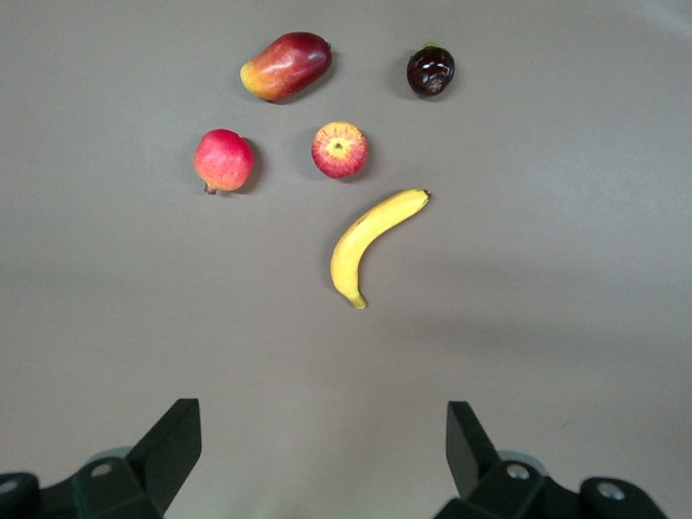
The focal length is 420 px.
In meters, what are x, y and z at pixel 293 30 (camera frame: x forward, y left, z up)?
(0.568, 0.076, 0.318)

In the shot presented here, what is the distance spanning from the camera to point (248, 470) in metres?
0.68

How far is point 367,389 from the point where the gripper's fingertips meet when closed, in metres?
0.50

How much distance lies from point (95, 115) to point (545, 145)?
0.64 m

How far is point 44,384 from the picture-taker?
66.6 centimetres

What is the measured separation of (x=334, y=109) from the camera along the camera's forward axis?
0.58 meters

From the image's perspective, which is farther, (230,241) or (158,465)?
(230,241)

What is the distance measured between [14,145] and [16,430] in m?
0.46

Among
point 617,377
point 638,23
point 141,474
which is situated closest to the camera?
point 141,474

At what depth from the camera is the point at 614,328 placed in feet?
2.01

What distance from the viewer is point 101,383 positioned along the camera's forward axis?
0.66 metres

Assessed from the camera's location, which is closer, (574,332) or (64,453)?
(574,332)

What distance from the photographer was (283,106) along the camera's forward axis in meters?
0.58

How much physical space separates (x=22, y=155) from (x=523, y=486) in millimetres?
761

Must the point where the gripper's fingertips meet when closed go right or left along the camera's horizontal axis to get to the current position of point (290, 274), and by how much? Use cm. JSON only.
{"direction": "left", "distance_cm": 7.7}

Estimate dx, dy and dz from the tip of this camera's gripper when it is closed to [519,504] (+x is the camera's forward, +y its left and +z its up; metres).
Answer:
(-0.072, -0.048, 0.009)

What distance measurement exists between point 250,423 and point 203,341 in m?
0.15

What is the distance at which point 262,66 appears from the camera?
531 mm

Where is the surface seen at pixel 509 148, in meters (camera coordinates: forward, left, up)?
(0.580, -0.223, 0.160)

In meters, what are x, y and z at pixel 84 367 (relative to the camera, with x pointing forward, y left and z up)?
(0.659, 0.420, -0.163)

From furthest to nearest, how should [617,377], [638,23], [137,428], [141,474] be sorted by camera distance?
[137,428], [617,377], [638,23], [141,474]

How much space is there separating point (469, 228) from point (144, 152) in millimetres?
482

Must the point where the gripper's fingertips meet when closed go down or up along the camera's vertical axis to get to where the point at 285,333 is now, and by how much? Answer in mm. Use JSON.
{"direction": "down", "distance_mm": 43}

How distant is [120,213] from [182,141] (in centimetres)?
14.4

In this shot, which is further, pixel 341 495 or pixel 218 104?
pixel 341 495

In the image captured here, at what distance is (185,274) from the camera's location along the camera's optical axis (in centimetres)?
62.9

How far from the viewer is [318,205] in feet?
1.98
